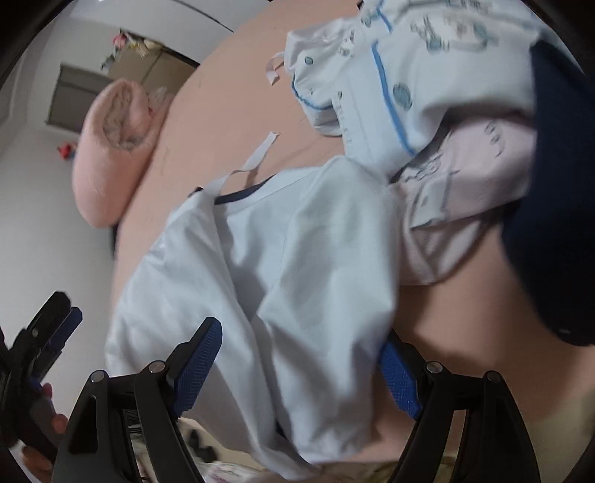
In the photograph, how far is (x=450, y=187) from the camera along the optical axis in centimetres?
7.3

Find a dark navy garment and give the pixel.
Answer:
(550, 207)

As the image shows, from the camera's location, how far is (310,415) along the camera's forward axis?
0.096 m

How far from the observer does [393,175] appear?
104mm

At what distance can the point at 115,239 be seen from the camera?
1.725 metres

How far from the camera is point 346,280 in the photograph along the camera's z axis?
9.9cm

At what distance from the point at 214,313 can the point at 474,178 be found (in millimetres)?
157

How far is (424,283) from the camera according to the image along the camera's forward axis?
4.00 inches

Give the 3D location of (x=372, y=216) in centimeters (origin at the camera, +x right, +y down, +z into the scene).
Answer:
(3.1, -1.8, 9.1)

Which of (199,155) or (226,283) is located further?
(199,155)

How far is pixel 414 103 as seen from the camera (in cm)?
7.0

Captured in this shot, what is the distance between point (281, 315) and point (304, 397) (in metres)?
0.044

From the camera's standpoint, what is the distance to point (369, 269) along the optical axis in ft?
0.300

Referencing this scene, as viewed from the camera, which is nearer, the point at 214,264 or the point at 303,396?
the point at 303,396

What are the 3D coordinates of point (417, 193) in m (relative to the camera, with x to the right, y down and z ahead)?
(0.051, -0.028, 0.086)

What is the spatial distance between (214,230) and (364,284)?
116mm

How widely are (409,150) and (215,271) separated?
5.21 inches

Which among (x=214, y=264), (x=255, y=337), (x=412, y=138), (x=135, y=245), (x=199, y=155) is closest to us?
(x=412, y=138)
